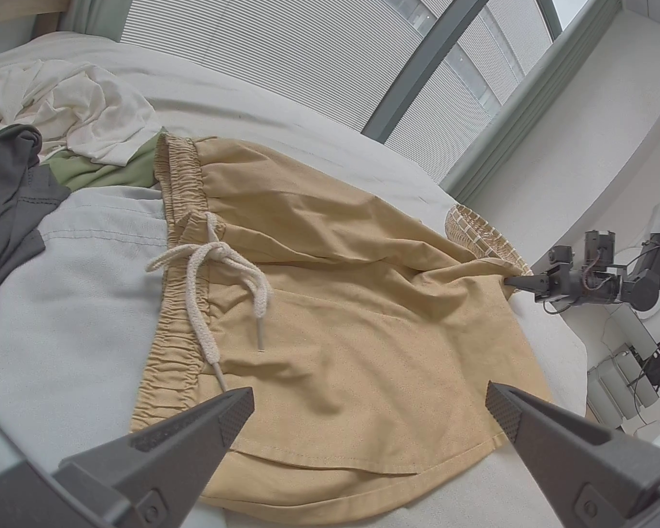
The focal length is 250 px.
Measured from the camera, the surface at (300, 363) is 15.9 cm away.
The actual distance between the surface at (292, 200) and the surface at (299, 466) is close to 20.1 cm.
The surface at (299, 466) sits 11.3 cm from the camera.
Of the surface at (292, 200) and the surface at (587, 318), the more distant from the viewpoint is the surface at (587, 318).
